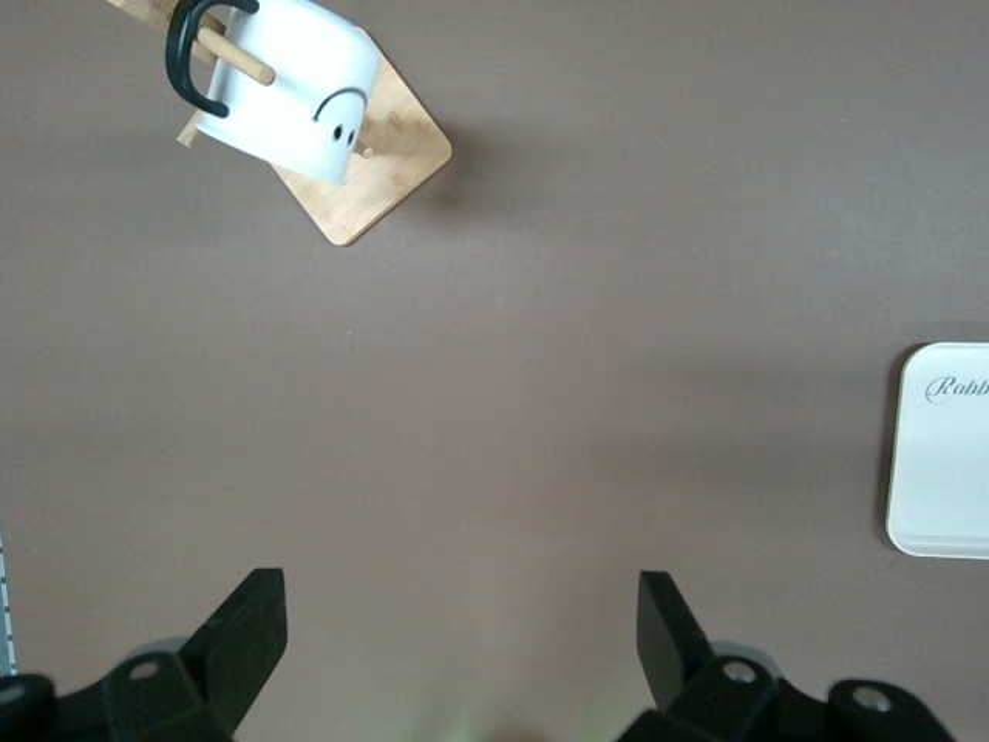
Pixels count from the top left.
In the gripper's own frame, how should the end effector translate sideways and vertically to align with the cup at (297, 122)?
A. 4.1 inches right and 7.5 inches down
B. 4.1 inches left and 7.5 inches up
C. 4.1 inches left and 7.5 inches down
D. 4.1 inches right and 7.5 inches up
B.
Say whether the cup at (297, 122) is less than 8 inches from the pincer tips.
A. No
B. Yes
A.
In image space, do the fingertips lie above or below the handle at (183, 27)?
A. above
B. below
B.
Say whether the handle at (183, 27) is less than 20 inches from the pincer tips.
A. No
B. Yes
B.
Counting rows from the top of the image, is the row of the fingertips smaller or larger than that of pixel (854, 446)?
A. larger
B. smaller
A.
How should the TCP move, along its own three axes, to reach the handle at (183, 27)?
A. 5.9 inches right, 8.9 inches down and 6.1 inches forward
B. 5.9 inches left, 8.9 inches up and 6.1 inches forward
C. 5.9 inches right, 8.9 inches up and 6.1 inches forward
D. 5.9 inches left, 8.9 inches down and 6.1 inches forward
B.
